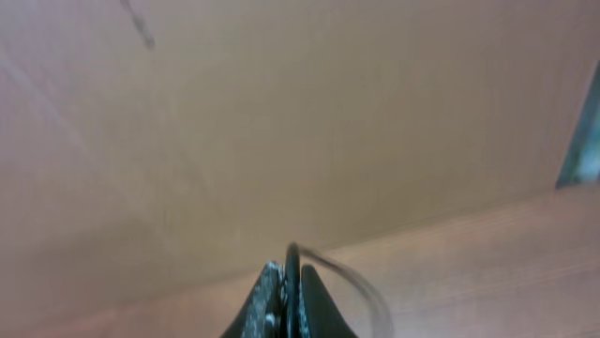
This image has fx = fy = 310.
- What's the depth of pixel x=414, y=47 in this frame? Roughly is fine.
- 43 cm
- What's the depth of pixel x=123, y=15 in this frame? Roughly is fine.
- 38 cm
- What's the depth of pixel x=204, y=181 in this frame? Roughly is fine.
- 55 cm
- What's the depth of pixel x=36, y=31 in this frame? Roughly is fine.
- 39 cm
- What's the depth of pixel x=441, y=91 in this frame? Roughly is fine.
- 47 cm
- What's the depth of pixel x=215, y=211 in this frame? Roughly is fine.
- 59 cm
